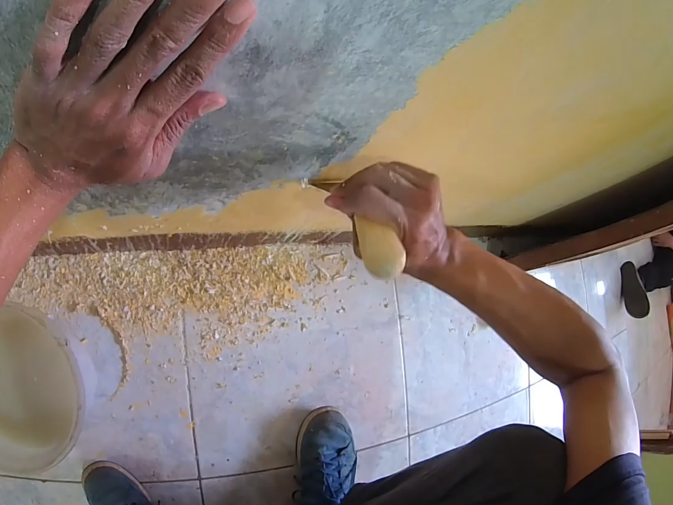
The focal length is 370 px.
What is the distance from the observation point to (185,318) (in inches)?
21.35

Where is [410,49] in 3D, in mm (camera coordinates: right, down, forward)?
(48, -116, 192)

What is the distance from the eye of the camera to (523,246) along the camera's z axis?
88.6 cm

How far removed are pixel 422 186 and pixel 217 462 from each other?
51.4 centimetres

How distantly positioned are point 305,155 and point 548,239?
0.754 meters

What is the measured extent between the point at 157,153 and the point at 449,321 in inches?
26.97

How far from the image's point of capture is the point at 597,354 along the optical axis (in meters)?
0.284

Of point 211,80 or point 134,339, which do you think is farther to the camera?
point 134,339

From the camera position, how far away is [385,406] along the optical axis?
65.2cm

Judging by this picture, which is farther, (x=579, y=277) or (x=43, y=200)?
(x=579, y=277)

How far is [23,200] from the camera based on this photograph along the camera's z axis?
0.506 ft

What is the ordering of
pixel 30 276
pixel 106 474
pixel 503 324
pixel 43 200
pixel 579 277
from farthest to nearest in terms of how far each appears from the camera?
pixel 579 277
pixel 30 276
pixel 106 474
pixel 503 324
pixel 43 200

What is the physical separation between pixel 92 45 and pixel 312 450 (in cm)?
58.5

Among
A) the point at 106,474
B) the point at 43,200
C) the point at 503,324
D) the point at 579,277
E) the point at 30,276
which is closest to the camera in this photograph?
the point at 43,200

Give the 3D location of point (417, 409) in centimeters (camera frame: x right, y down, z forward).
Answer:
(16.9, 30.1, 67.5)

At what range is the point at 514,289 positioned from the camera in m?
0.307

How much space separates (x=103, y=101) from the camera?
13.7cm

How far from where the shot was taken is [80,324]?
1.523 ft

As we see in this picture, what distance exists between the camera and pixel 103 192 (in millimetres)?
304

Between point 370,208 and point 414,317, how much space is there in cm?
50.3

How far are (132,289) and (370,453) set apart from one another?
1.672ft

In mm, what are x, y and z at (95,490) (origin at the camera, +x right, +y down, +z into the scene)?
(-337, 366, 384)
